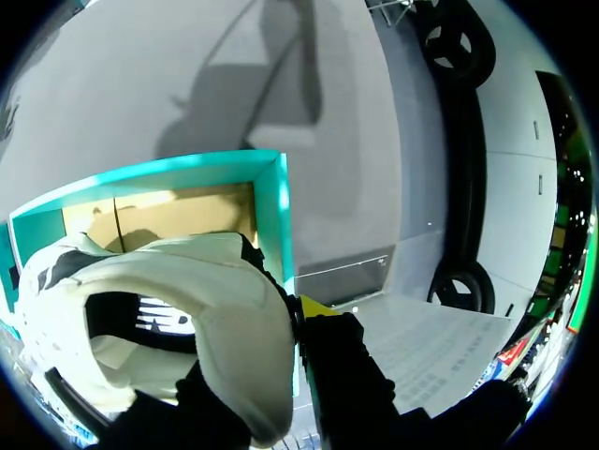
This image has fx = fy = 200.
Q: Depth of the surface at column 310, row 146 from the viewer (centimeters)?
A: 28.1 centimeters.
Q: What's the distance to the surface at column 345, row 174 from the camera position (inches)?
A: 12.1 inches.
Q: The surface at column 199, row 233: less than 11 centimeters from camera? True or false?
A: False.
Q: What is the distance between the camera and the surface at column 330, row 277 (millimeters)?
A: 339 millimeters.
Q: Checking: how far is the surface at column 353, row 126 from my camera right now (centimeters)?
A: 29.6 centimeters.
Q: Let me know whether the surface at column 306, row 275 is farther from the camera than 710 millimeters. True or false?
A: False.
